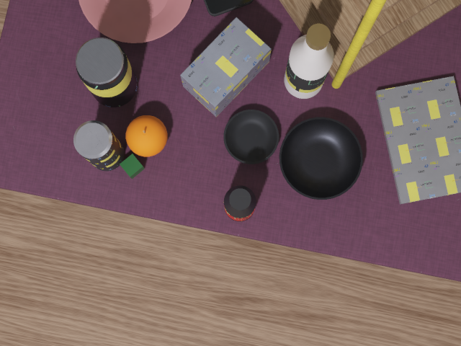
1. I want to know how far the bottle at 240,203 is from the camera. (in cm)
Judging by eye, the bottle at 240,203 is 115 centimeters from the camera.
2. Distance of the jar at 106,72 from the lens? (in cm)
In camera coordinates, the jar at 106,72 has a depth of 113 centimeters.
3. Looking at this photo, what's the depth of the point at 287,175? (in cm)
The camera sees the point at 287,175 at a depth of 124 centimeters.
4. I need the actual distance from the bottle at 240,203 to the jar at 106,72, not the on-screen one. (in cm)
The actual distance between the bottle at 240,203 and the jar at 106,72 is close to 26 centimeters.
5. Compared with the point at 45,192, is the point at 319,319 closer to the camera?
no
